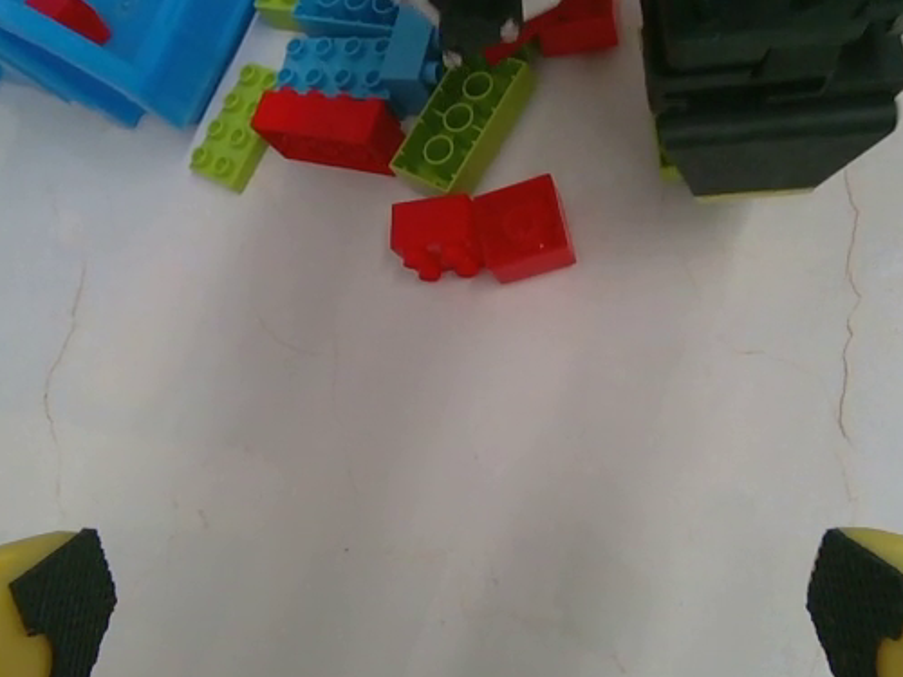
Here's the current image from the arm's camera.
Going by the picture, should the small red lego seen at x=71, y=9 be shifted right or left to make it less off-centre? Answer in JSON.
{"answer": "right"}
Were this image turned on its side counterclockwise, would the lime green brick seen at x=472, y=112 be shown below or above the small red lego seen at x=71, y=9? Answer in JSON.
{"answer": "above"}
